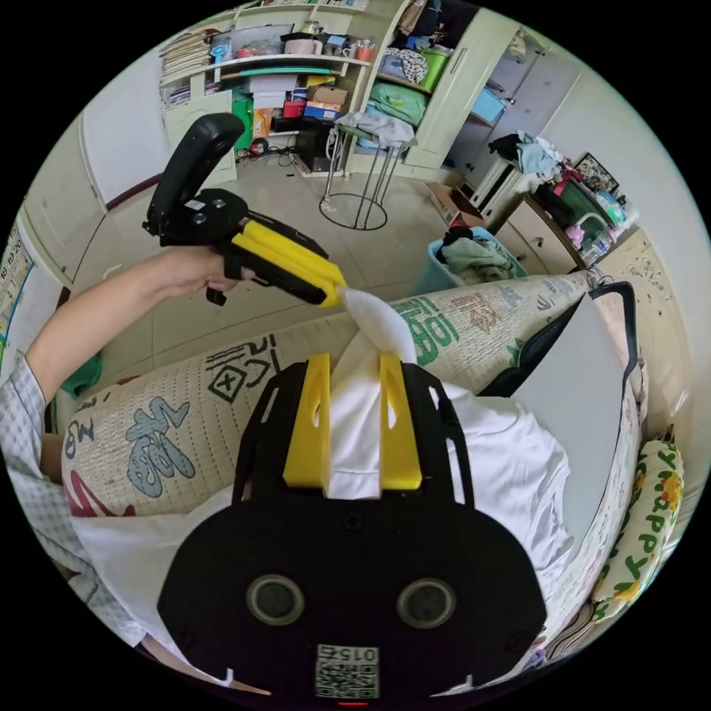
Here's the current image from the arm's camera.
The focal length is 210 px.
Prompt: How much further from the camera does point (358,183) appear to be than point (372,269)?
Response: 31.0 centimetres

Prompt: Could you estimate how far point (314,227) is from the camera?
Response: 96.3 centimetres

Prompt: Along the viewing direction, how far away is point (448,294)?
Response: 30.9 centimetres

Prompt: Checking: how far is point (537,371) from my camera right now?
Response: 25.6 centimetres

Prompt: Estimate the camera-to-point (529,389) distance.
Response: 24.0 centimetres

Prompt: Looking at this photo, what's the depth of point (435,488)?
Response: 5.6 centimetres

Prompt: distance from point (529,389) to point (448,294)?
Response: 19.4 centimetres

